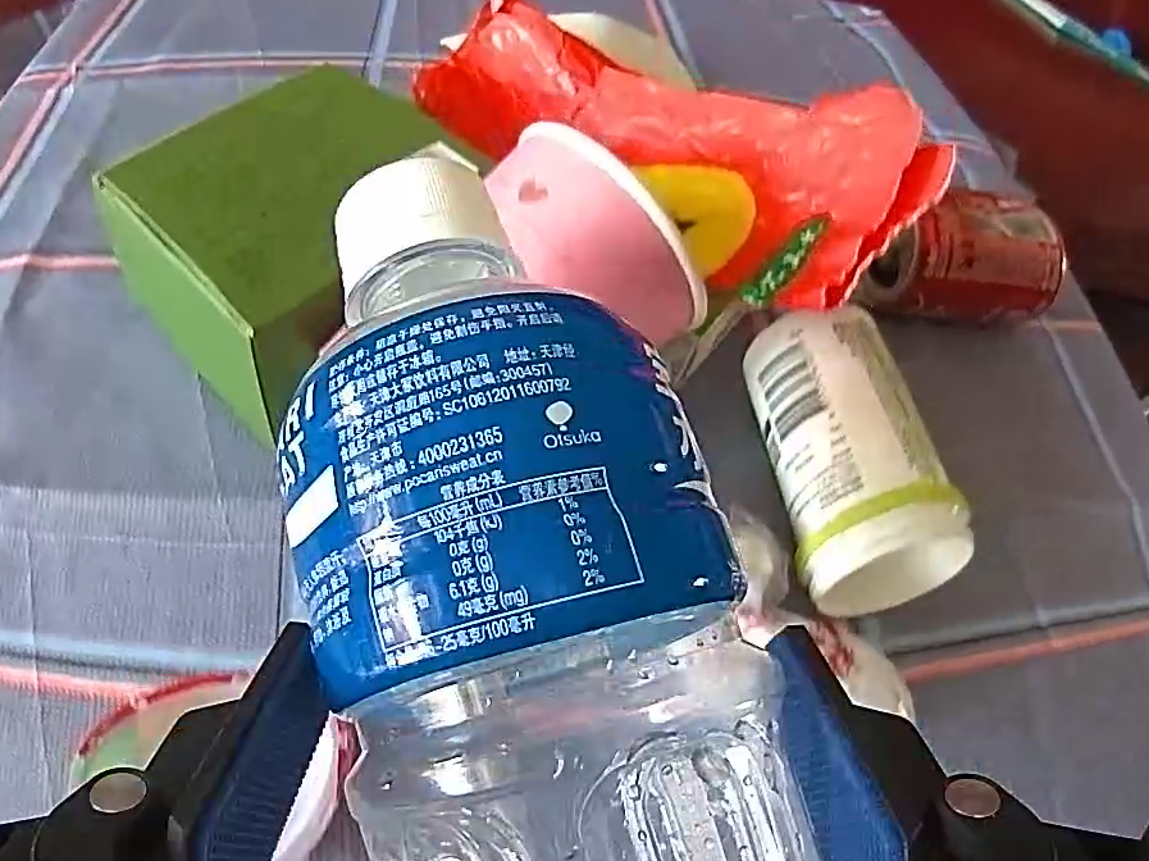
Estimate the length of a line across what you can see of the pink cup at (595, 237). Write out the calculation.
Actual size: about 6.7 cm
Edge pixels: (507, 155), (692, 328)
Apparent size = sqrt((692 - 507)^2 + (328 - 155)^2) = 253 px
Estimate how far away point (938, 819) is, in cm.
6.9
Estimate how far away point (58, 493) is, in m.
0.214
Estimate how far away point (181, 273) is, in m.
0.198
